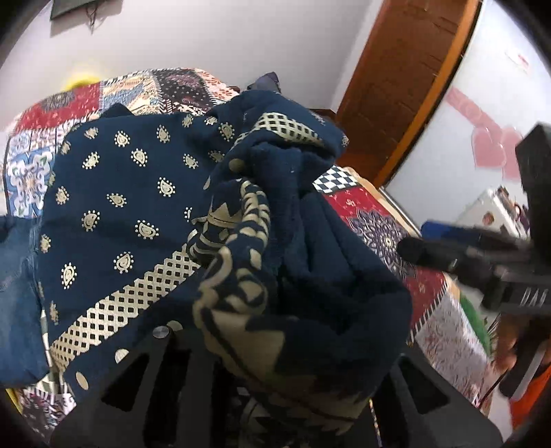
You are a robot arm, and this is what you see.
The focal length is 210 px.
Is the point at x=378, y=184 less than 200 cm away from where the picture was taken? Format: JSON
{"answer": true}
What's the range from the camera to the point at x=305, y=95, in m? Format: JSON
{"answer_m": 1.59}
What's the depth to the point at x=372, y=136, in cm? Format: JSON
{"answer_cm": 164}
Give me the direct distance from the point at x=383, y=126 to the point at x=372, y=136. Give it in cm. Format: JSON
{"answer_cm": 15}
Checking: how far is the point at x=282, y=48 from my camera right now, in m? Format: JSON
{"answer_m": 1.09}
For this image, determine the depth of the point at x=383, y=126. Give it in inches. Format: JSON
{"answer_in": 59}
